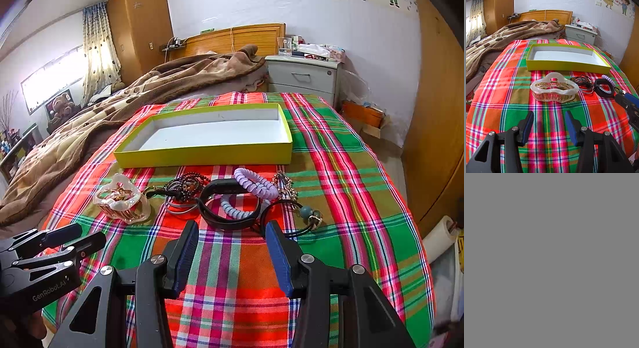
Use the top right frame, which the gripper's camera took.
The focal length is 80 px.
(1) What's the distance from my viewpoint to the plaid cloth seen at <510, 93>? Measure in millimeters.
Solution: 167 mm
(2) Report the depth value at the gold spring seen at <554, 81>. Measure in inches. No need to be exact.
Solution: 6 in
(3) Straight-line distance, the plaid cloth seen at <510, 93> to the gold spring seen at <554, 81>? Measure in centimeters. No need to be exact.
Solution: 10 cm
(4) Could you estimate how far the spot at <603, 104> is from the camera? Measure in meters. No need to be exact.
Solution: 0.17 m
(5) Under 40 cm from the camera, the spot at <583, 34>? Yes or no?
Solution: No
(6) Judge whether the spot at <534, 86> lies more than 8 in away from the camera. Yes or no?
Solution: No
